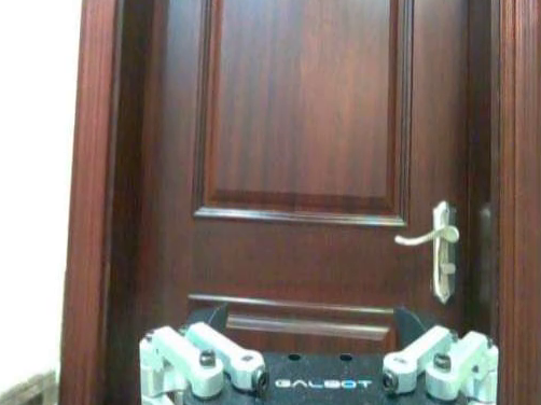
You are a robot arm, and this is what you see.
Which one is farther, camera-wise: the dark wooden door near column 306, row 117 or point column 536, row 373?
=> The dark wooden door near column 306, row 117 sits farther back.
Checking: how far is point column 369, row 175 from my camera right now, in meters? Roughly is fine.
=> The camera is 0.71 m from point column 369, row 175.
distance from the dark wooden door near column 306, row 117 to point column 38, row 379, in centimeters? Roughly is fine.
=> I get 60 cm.
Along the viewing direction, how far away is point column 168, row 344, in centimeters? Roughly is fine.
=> About 16 cm from the camera.
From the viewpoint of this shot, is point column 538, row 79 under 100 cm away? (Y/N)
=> Y.
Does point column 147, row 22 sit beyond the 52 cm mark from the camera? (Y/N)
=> Y.
